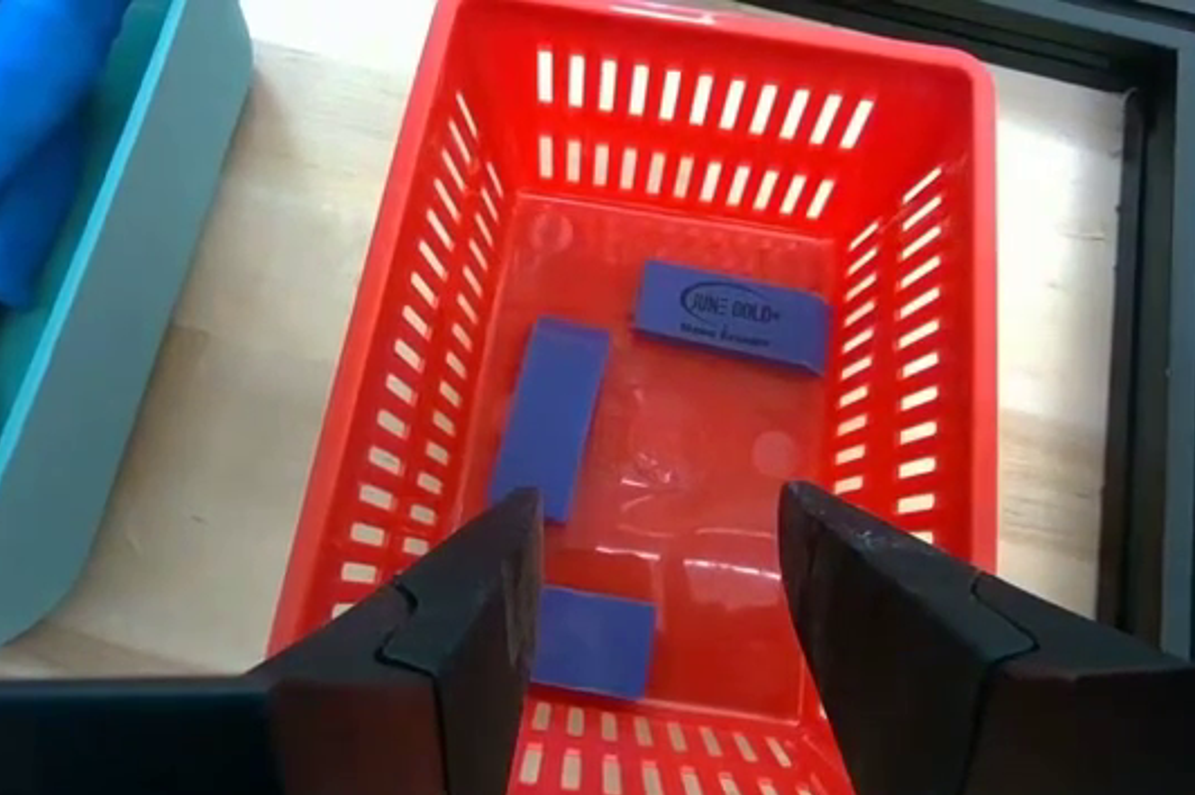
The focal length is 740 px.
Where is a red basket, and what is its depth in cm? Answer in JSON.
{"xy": [636, 133], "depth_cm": 17.7}
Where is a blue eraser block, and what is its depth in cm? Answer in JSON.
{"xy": [760, 322], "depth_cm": 18.6}
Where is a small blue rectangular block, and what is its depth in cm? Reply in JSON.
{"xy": [596, 627], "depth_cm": 16.6}
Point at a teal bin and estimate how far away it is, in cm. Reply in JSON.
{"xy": [73, 349], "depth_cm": 13.7}
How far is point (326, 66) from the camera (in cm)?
21.0
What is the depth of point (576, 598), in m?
0.17
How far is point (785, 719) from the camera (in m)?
0.17
